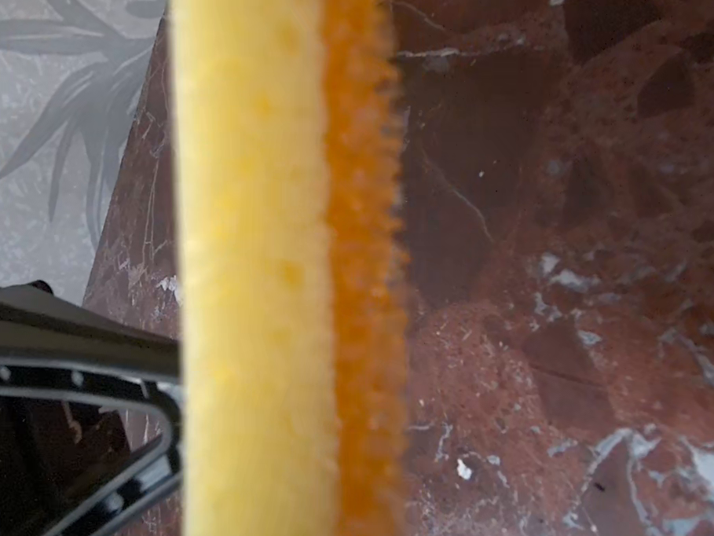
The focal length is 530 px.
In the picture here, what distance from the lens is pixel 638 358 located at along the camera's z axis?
0.166 meters

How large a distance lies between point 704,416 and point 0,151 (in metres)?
0.621

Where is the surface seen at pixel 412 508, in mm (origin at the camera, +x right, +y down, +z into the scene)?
(19, 85, 211)

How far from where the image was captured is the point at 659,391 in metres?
0.161

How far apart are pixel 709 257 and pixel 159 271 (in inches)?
14.51

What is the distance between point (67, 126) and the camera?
552 mm

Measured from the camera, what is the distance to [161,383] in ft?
0.326

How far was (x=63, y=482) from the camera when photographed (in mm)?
122

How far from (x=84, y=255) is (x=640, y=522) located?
620 mm

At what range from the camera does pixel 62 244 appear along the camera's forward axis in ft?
1.948

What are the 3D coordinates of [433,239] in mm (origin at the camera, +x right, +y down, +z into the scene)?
(29, -11, 223)

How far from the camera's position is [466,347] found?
20.5 cm

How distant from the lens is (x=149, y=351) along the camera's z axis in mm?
104

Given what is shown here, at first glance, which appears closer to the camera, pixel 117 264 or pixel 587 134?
pixel 587 134

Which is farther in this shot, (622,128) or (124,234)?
(124,234)

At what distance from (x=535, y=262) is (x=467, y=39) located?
0.308 ft

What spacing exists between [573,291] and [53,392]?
0.152 metres

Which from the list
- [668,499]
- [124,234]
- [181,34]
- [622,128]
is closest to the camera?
[181,34]

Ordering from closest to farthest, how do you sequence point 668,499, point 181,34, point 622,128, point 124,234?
1. point 181,34
2. point 668,499
3. point 622,128
4. point 124,234

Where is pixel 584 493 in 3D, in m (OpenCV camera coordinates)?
(0.064, 0.061, 0.170)

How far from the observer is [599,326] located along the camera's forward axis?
6.87 inches

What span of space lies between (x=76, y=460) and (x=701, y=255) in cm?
17.2
